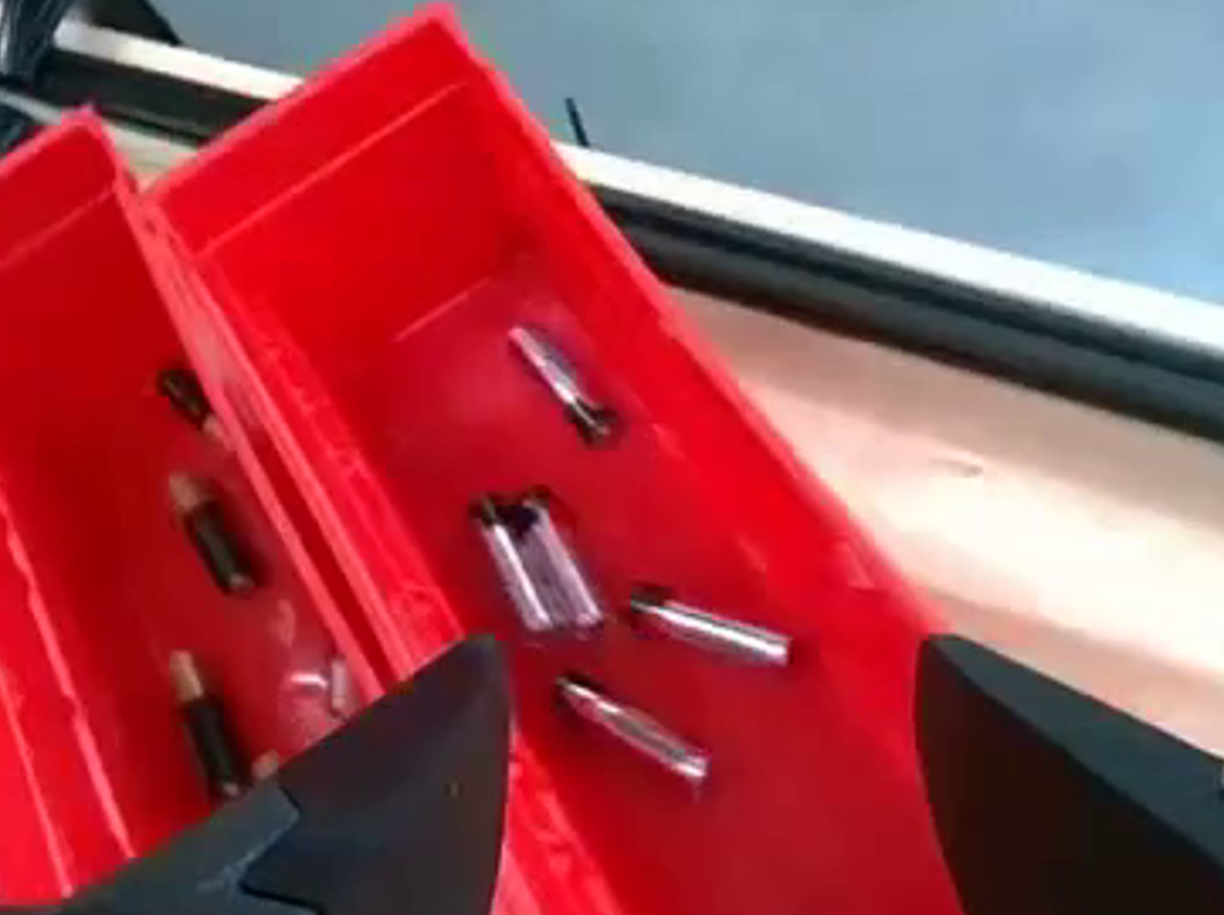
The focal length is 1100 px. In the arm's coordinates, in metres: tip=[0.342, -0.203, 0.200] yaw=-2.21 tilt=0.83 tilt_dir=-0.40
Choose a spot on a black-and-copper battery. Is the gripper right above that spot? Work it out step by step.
Black-and-copper battery: pixel (208, 526)
Going straight down, the gripper lands at: (862, 880)
Gap right in the image ≈ -0.206 m
Gap up in the image ≈ 0.114 m
Image right, in the arm's axes = (cos(yaw), sin(yaw)) = (cos(-2.21), sin(-2.21)) = (-0.597, -0.803)
Image up, in the arm's axes = (-sin(yaw), cos(yaw)) = (0.803, -0.597)
Move = gap right × image right + gap up × image up = -0.206 × (-0.597, -0.803) + 0.114 × (0.803, -0.597) = (0.215, 0.097) m
New position = tip + move = (0.342, -0.203) + (0.215, 0.097) = (0.557, -0.106) m
Length of the move = √(0.215² + 0.097²) = 0.236 m
Lined up (within 0.02 m)? 0.236 ≥ 0.02, so no
